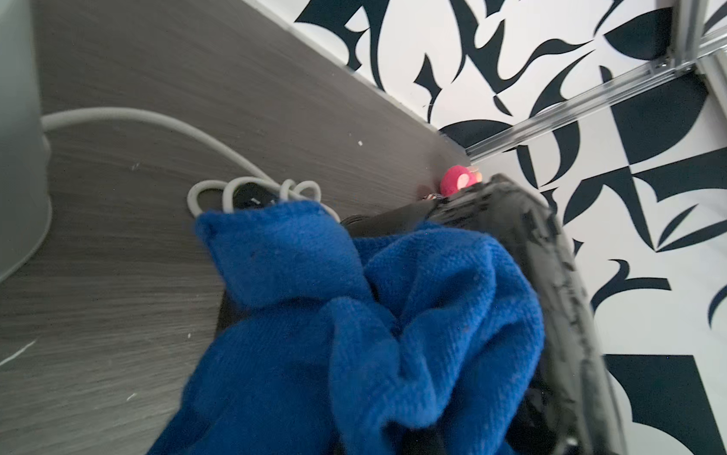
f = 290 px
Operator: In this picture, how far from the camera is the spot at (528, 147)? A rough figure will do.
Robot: Looks like 69 cm.
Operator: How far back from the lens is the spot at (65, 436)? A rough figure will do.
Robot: I'd say 18 cm.
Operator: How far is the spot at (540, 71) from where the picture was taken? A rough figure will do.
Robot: Roughly 53 cm.
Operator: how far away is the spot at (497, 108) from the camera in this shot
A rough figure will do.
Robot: That's 63 cm.
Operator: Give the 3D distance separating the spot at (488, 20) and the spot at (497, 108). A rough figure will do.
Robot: Roughly 23 cm in a straight line.
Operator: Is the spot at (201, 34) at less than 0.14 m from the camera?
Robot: no
